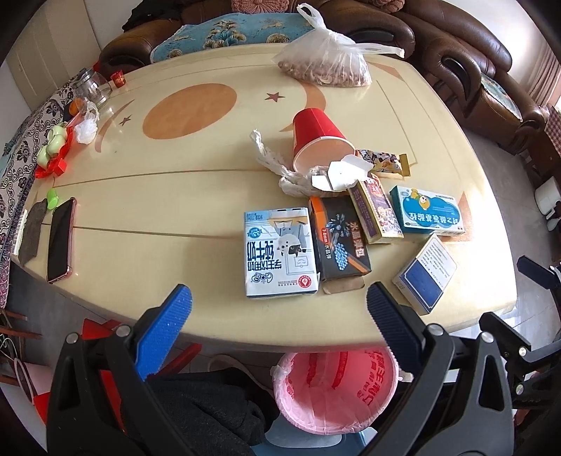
lens-to-spot at pixel (281, 383) distance (centimetres) = 33.4
d(the spot at pixel (401, 181), the spot at pixel (354, 158)) (centimetres) = 10.0
how much farther the spot at pixel (282, 82) is than the spot at pixel (401, 181) (centimetres) = 11.1
the spot at pixel (354, 158) depth value (centimetres) = 24.2
the spot at pixel (306, 384)–the spot at pixel (282, 82) distance (centimetres) = 79.5
distance between the spot at pixel (281, 383) and the spot at pixel (461, 263) (centimetres) = 37.7
farther of the spot at pixel (306, 384) and the spot at pixel (461, 263) = spot at pixel (306, 384)
